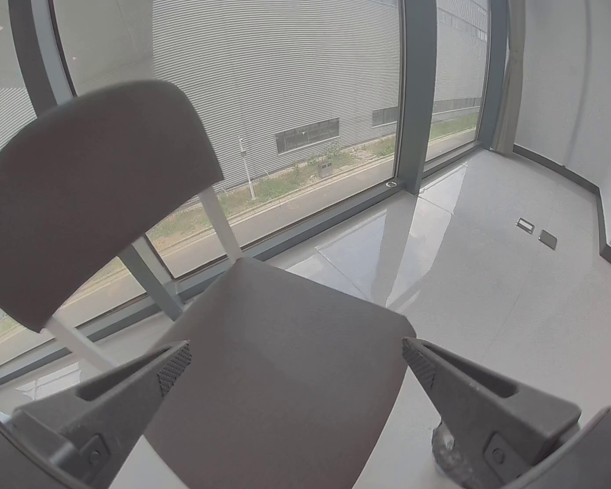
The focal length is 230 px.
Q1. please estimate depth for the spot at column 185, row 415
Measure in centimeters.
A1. 24.3 cm

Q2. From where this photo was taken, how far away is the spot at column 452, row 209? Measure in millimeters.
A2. 1224 mm

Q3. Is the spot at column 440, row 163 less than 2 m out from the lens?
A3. yes

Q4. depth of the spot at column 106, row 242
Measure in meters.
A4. 0.233 m

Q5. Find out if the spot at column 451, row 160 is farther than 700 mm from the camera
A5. yes

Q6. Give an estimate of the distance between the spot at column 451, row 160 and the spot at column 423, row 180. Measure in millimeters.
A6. 421 mm

